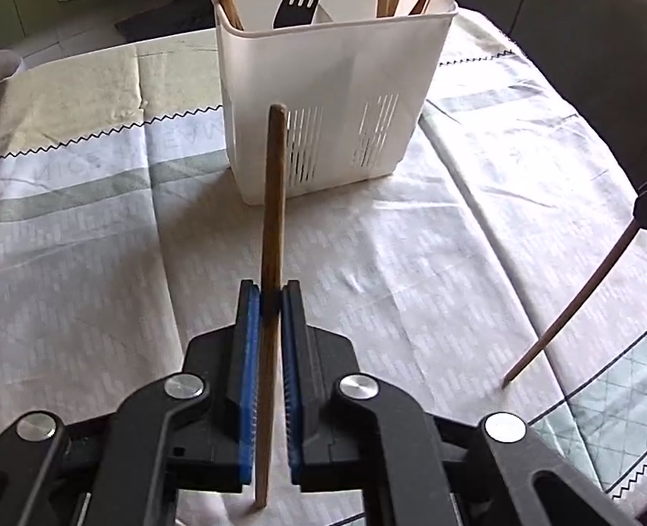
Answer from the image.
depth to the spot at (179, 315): 30.3 cm
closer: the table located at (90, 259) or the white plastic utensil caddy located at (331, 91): The white plastic utensil caddy
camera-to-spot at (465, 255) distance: 35.2 cm
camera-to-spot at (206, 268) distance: 32.1 cm
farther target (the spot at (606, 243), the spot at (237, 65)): The spot at (606, 243)
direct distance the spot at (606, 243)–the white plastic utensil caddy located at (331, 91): 29.4 cm
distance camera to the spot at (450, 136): 41.3 cm
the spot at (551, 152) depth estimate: 42.4 cm
